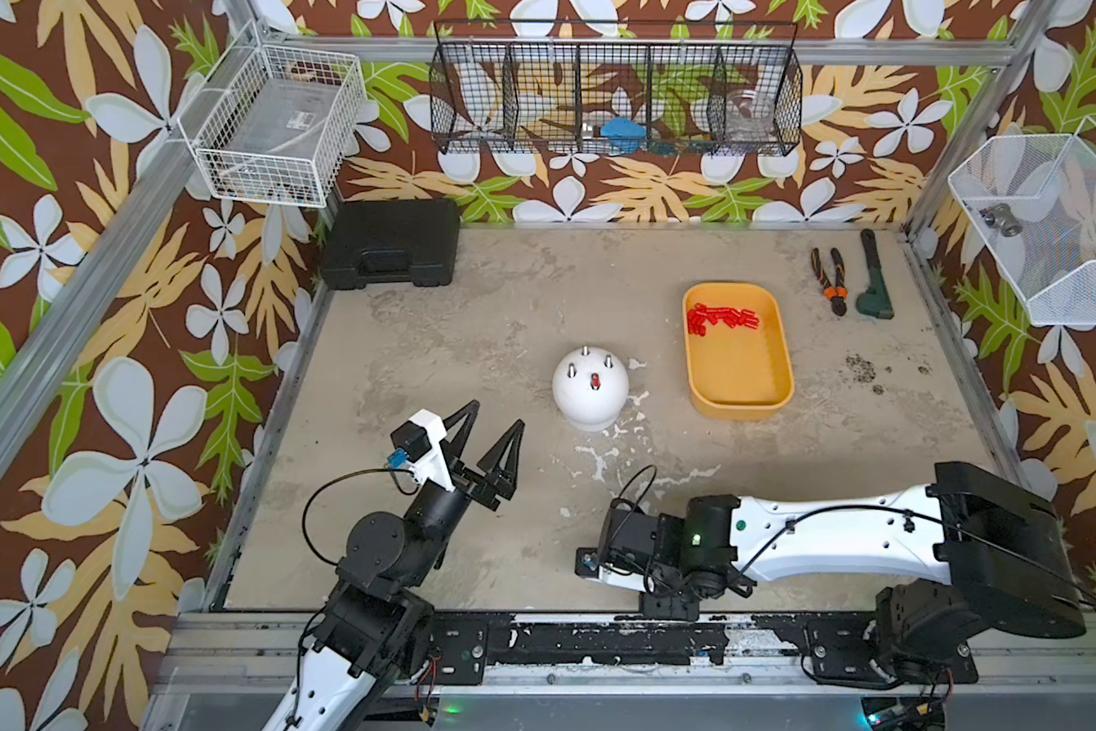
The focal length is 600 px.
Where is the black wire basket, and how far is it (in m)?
(557, 88), 0.996 m
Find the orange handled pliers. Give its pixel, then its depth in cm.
(837, 294), 110.9 cm
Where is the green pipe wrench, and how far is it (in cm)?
(875, 300), 109.9 cm
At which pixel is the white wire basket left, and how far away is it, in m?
(280, 125), 0.870 m
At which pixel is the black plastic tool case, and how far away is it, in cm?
(415, 242), 120.4 cm
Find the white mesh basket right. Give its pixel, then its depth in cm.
(1083, 244), 82.7 cm
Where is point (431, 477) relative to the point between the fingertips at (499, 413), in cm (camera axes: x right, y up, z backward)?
-6.2, -5.4, 7.4
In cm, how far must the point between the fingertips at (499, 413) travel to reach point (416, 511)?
14.1
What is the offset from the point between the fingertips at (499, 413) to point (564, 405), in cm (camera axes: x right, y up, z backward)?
7.0, -2.4, -17.2
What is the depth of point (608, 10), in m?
0.91
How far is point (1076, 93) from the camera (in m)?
0.85
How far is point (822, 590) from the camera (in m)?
0.81
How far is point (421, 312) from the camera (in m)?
1.09
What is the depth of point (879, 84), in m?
1.01
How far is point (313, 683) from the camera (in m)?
0.57
